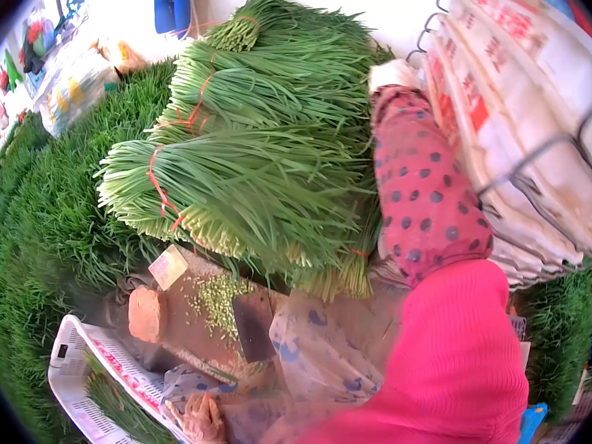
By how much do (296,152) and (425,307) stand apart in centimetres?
30.5

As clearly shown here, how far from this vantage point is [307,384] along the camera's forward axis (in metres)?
0.366

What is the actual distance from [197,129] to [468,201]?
1.831 ft

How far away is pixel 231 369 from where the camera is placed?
0.509 m

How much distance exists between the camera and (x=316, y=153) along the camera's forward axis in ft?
1.222

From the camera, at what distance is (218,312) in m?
0.571

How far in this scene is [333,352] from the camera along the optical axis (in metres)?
0.385

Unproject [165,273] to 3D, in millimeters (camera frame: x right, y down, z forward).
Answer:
(-401, 160, 605)

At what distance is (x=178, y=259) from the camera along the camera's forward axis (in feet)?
2.053

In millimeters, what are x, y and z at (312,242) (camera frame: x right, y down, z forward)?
(27, 33, 364)

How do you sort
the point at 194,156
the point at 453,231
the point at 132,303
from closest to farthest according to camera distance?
the point at 453,231 → the point at 194,156 → the point at 132,303

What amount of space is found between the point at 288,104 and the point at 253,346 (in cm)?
59.7

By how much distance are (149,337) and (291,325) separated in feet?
1.339

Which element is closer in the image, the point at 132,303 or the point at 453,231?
the point at 453,231

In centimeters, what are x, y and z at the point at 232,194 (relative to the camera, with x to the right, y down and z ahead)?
(-9.3, -4.0, 32.3)

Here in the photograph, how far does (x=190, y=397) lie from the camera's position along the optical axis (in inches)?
14.03

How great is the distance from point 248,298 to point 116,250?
0.505 m

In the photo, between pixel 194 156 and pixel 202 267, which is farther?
pixel 202 267

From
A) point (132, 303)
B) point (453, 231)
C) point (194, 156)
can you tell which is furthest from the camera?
point (132, 303)

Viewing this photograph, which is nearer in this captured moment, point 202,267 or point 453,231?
point 453,231

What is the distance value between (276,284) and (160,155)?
44.3 cm

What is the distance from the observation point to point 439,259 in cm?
15.6

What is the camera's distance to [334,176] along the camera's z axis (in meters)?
0.399
